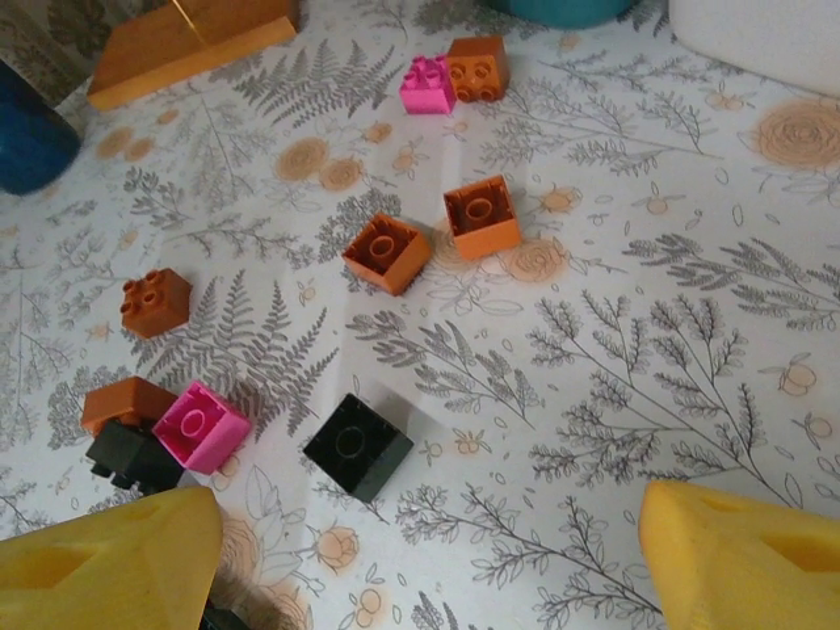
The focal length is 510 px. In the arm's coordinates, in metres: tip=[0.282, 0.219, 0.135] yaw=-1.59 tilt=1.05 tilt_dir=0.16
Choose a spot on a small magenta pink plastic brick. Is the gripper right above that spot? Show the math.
Small magenta pink plastic brick: pixel (202, 429)
Going straight down, the gripper lands at: (524, 579)
Gap right in the picture ≈ -0.139 m
Gap up in the picture ≈ 0.066 m
Picture right, in the arm's axes = (cos(yaw), sin(yaw)) = (cos(-1.59), sin(-1.59)) = (-0.019, -1.000)
Picture up, in the arm's axes = (-sin(yaw), cos(yaw)) = (1.000, -0.019)
Move = gap right × picture right + gap up × picture up = -0.139 × (-0.019, -1.000) + 0.066 × (1.000, -0.019) = (0.069, 0.138) m
Target = tip + move = (0.282, 0.219) + (0.069, 0.138) = (0.351, 0.357) m
Distance to move = √(0.069² + 0.138²) = 0.154 m
Lined up (within 0.02 m)? 0.154 ≥ 0.02, so no
